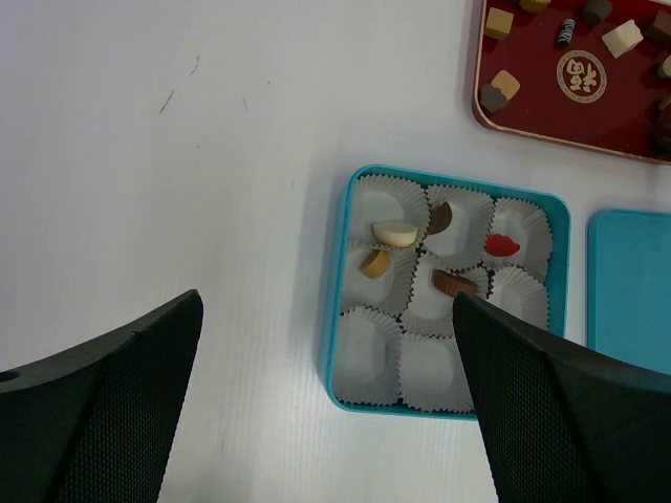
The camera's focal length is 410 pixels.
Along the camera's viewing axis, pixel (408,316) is 35 cm out.
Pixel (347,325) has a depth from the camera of 34 cm.
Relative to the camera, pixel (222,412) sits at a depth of 33 cm.
